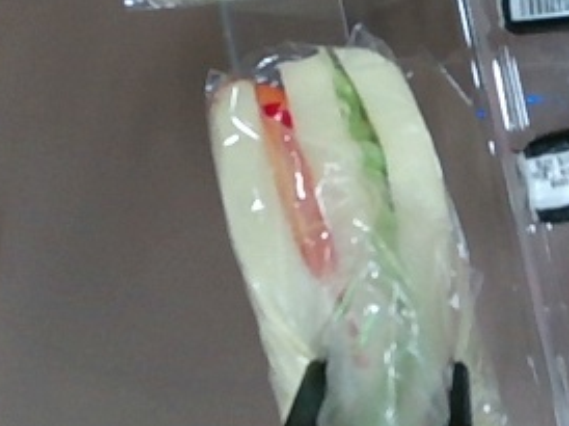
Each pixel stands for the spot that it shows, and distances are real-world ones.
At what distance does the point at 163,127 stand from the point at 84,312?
0.107m

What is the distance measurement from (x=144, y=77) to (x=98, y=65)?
0.025m

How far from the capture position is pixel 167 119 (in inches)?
16.63

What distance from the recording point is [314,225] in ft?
0.607

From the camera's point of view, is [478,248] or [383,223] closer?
[383,223]

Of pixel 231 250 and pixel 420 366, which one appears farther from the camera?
pixel 231 250

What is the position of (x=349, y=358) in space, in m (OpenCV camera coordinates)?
(0.013, 0.029, 0.162)

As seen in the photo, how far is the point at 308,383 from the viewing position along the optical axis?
0.146m

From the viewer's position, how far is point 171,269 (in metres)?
0.434

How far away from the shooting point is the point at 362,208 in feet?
0.603

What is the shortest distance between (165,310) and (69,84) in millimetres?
127

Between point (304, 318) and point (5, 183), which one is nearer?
point (304, 318)

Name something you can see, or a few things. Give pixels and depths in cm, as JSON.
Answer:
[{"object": "sandwich", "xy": [343, 250], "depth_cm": 17.8}]

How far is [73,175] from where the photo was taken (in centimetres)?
44.2

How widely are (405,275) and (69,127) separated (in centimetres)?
30.4

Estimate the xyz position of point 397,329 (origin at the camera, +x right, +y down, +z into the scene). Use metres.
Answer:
(0.023, 0.023, 0.164)

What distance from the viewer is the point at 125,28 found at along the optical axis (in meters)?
0.422

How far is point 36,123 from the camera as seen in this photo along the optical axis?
17.47 inches
